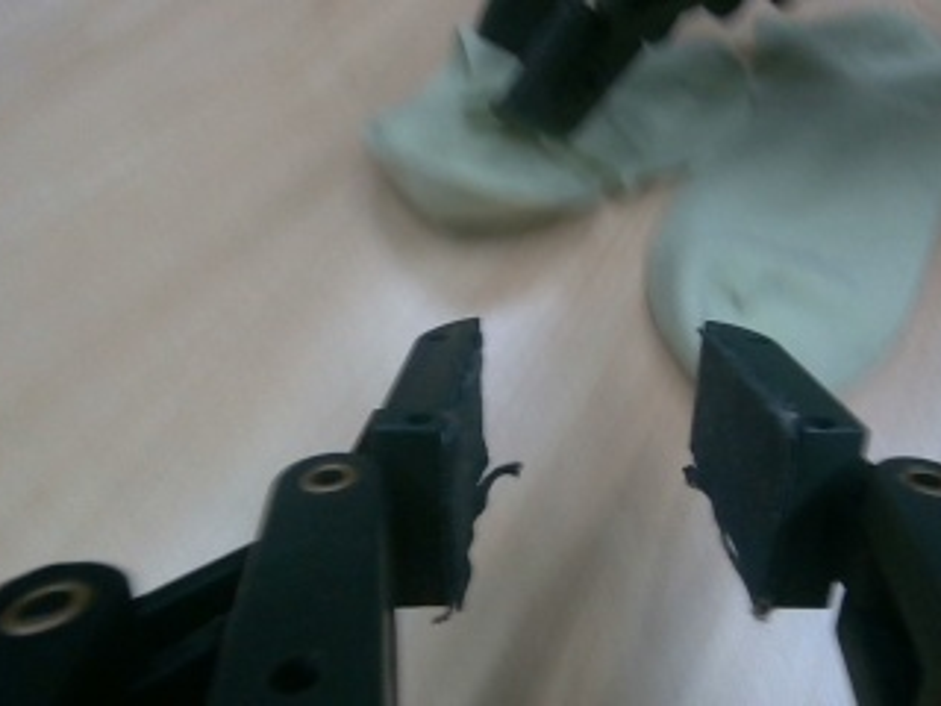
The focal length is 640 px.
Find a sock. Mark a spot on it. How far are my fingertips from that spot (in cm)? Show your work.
Where the fingertips would meet: pixel (586, 396), depth ≈ 11.4 cm
Sock: pixel (795, 242), depth ≈ 19.2 cm
Ahead = object depth - fingertip depth = 19.2 - 11.4 = 7.8 cm
Right of the fingertips ≈ 6.9 cm
Down from the fingertips ≈ -4.1 cm
Distance = sqrt(ahead^2 + right^2 + down^2) = sqrt(7.8^2 + 6.9^2 + (-4.1)^2) = 11.2 cm
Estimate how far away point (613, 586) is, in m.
0.142
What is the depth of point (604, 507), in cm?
15.2
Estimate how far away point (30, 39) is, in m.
0.255
